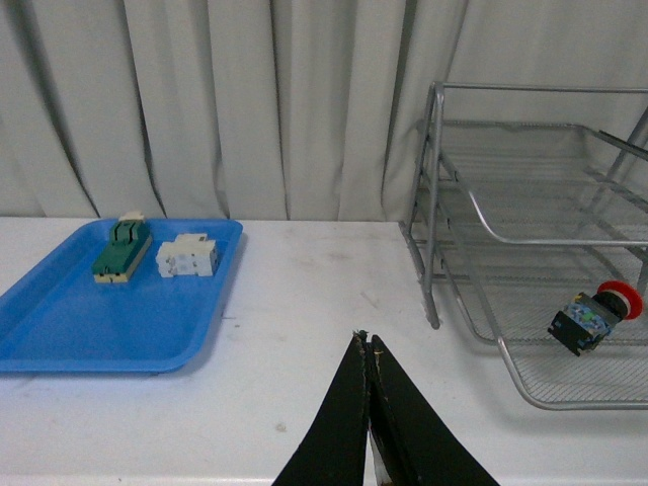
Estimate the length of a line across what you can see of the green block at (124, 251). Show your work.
Real span ≈ 5.3 cm
Endpoints: (108, 243), (141, 259)
Span in the image = √((141 - 108)² + (259 - 243)²) = 37 px
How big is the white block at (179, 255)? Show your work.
Real span ≈ 8.0 cm
Endpoints: (157, 256), (217, 254)
Span in the image = √((217 - 157)² + (256 - 254)²) = 60 px
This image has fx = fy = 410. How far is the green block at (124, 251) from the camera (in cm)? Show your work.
Distance = focal length × real span / span in the image = 410 × 5.3 / 37 = 58.7 cm
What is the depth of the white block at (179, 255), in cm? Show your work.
Distance = focal length × real span / span in the image = 410 × 8.0 / 60 = 54.7 cm
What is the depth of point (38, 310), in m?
0.520
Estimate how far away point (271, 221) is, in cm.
73.2
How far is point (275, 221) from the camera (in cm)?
73.3
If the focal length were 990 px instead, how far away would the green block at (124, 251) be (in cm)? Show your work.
Distance = focal length × real span / span in the image = 990 × 5.3 / 37 = 141.8 cm
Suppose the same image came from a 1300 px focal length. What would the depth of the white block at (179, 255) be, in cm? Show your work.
Distance = focal length × real span / span in the image = 1300 × 8.0 / 60 = 173.3 cm
